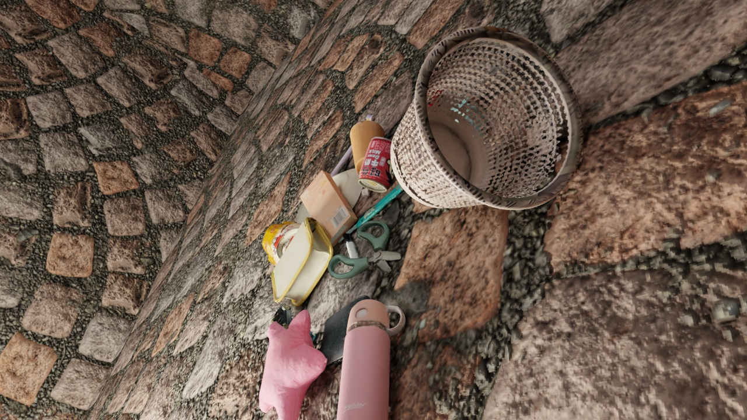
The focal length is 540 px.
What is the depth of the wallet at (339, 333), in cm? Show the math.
Edge pixels: (360, 296), (328, 365)
True size ≈ 12.5 cm
Size in the image = √((360 - 328)² + (365 - 296)²) = 76 px
Distance from the camera = focal length · true size / size in the image = 540 · 12.5 / 76 = 88.8 cm
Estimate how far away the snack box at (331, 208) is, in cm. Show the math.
Edge pixels: (306, 187), (352, 226)
True size ≈ 12.9 cm
Size in the image = √((352 - 306)² + (226 - 187)²) = 60 px
Distance from the camera = focal length · true size / size in the image = 540 · 12.9 / 60 = 116.1 cm
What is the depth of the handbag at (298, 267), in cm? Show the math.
Edge pixels: (323, 228), (276, 302)
True size ≈ 18.4 cm
Size in the image = √((323 - 276)² + (302 - 228)²) = 88 px
Distance from the camera = focal length · true size / size in the image = 540 · 18.4 / 88 = 112.9 cm
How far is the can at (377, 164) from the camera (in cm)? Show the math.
Edge pixels: (375, 136), (375, 192)
True size ≈ 10.9 cm
Size in the image = 192 - 136 = 56 px
Distance from the camera = focal length · true size / size in the image = 540 · 10.9 / 56 = 105.1 cm
